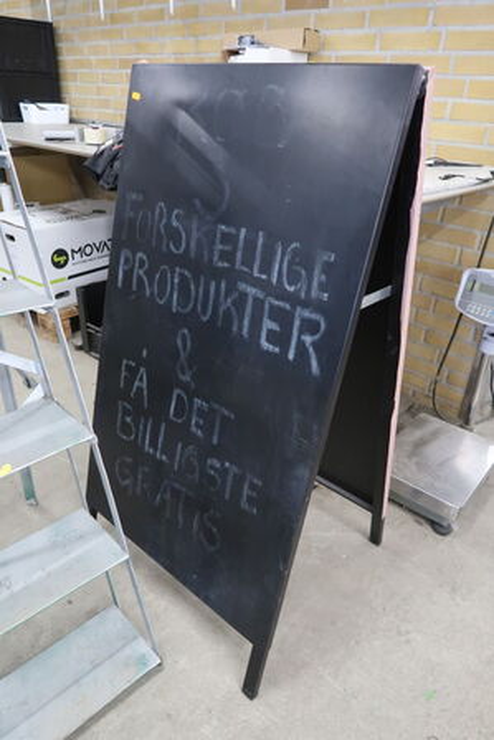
The depth of the white cardboard box at (x=45, y=113) is 3.25 m.
Measured from the camera, the white plastic container at (x=268, y=56) is 2.18 m away.
Measured from the camera, the chalkboard frame at (x=374, y=364) is 1.67 m away.
The Euclidean distance from pixel (x=453, y=268) to the white cardboard box at (x=45, y=113) measures 2.09 m.
Seen from the camera, the cardboard box at (x=278, y=40) lies at a depth of 2.33 m.
The depth of pixel (x=60, y=195) is 3.41 m.
Of pixel (x=453, y=268) and the a-frame chalkboard sign, the one with the larger depth is pixel (x=453, y=268).
Pixel (x=484, y=608) sits 1.74 m from the camera.
